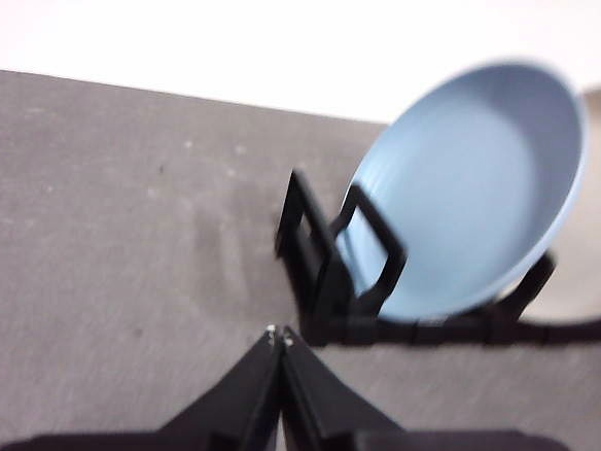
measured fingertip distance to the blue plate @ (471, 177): 0.279 m
